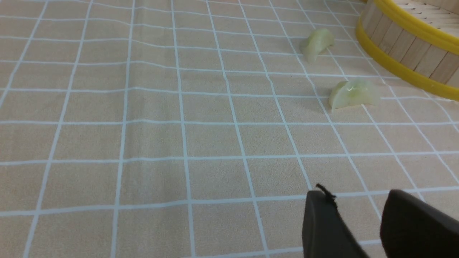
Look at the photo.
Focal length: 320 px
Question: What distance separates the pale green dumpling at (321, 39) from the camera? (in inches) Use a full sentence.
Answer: The distance from the camera to the pale green dumpling at (321, 39) comes out to 17 inches.

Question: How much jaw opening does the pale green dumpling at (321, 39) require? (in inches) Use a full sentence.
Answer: The real-world width of the pale green dumpling at (321, 39) is close to 1 inch.

